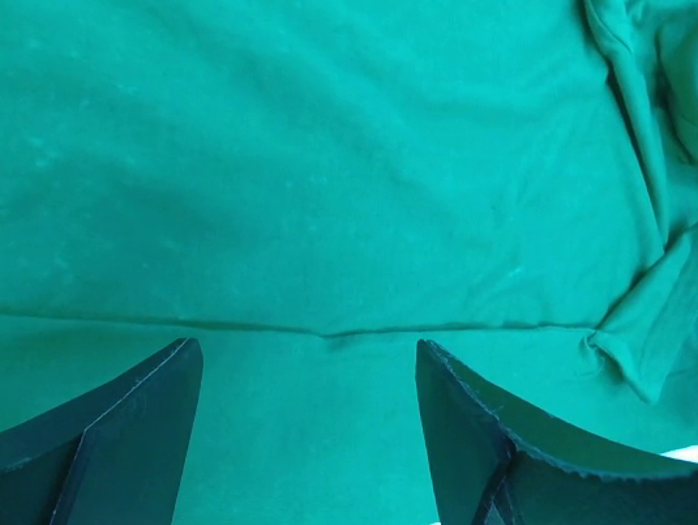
Distance from camera to the spot at <504, 314>: does it exceed 59 cm?
No.
What distance separates the spot at <376, 371> from the camera? Tell me briefly.
It's 25.3 cm away.
For this image, is the spot at <651, 112> less than 20 cm away from the camera?
No.
